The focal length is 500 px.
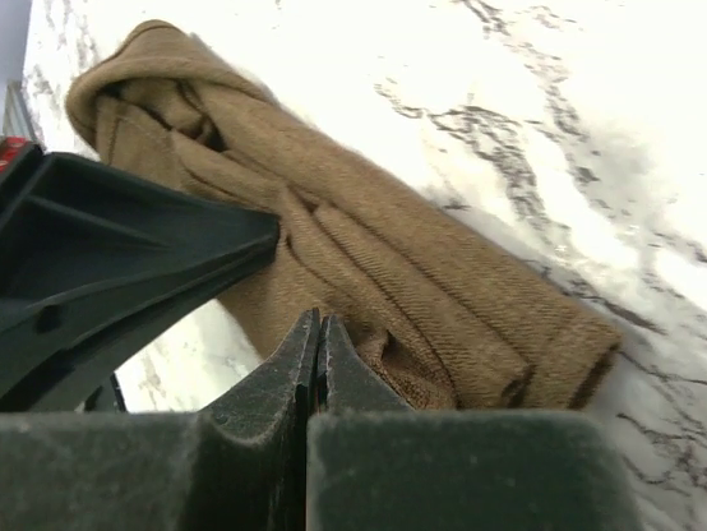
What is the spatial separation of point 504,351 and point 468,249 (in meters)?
0.028

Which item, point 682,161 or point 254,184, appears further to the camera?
point 254,184

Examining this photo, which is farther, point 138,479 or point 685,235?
point 685,235

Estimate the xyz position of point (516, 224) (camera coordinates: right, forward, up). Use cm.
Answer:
(4.2, 12.9, 1.1)

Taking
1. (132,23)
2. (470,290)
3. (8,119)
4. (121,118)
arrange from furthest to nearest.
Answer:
(8,119) > (132,23) > (121,118) > (470,290)

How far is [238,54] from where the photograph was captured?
0.215m

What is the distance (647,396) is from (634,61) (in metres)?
0.072

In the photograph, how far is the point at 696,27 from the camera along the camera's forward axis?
0.098 m

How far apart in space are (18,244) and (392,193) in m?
0.114

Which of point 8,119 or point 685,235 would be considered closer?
point 685,235

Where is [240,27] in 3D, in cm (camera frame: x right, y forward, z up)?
(-4.8, 21.2, 10.2)

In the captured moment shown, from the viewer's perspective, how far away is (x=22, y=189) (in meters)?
0.153

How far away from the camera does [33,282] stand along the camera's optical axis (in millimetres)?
147

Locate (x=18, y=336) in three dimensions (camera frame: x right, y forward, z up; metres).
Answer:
(-0.085, 0.125, -0.018)

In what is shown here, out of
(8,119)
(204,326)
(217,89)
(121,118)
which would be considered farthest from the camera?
(8,119)

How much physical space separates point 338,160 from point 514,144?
59 millimetres

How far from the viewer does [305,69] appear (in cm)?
18.3

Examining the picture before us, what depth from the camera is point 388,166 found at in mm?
158

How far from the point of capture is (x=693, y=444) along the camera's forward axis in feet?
0.342

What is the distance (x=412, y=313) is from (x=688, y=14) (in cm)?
9.2

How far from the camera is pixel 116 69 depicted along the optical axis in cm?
19.9

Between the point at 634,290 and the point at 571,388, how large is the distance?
2.6 centimetres

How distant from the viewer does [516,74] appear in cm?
12.5
